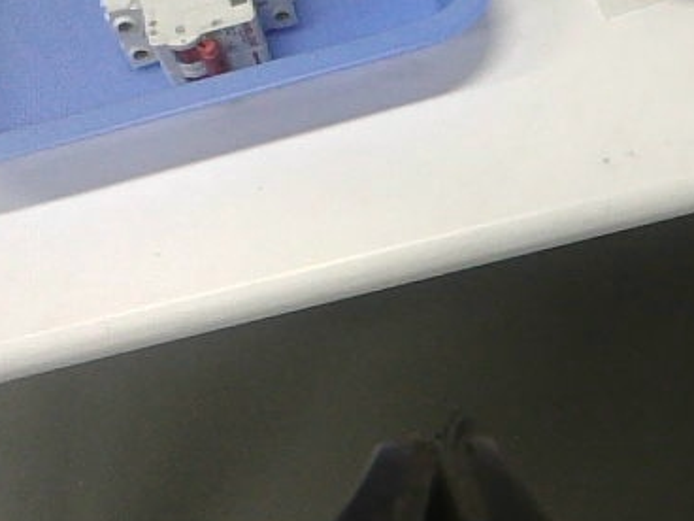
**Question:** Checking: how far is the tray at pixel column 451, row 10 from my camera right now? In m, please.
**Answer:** 0.380 m.

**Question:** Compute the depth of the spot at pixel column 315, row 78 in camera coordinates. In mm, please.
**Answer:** 402 mm.

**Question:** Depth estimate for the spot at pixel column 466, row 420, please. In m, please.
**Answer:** 1.115 m.

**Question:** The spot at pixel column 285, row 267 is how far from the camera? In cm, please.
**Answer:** 36.8 cm.

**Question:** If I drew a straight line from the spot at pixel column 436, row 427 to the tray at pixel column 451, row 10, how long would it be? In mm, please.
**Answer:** 807 mm.

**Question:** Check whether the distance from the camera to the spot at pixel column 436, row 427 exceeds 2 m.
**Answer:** No.

